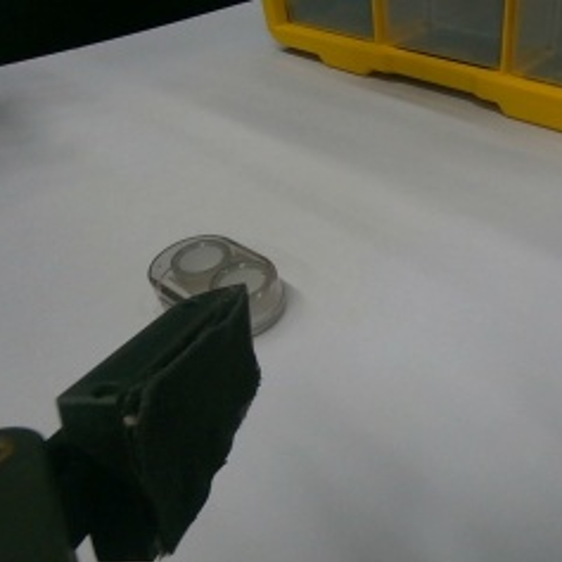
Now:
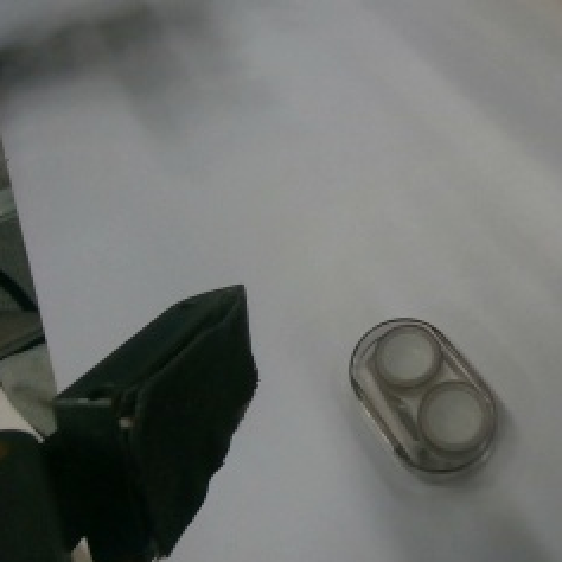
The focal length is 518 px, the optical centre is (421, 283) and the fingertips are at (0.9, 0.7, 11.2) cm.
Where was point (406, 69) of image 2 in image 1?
[197, 119]
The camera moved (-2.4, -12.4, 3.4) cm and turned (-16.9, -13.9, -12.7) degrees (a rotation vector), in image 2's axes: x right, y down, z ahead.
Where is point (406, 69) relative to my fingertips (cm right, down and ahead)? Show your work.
Match in image 1: (197, 119)
Lens distortion: small
With the camera's turn undone = (197, 119) rotated by (16.9, 13.9, 12.7) degrees = (373, -91)
Parallax in y = -91 − 69 = -160 px
Pixels from centre = -91 − 283 = -374 px
Depth = (focal length × move down − pixels from centre × move ahead) / parallax = (518 × (-12.4) − (-374) × 3.4) / (-160) = (-6423.2 − (-1271.6)) / (-160) = -5151.6 / (-160) = 32.2 cm
Right of the camera = (x − centre x) × depth / focal length = (406 − 421) × 32.2 / 518 = -0.9 cm
Down from the camera = (y − centre y) × depth / focal length = (69 − 283) × 32.2 / 518 = -13.3 cm
From the fingertips = (right, down, depth) − fingertips = (-0.9, -13.3, 32.2) − (0.9, 0.7, 11.2) = (-1.8, -14.0, 21.0) cm
If I closed now, would that point be between the fingertips? no
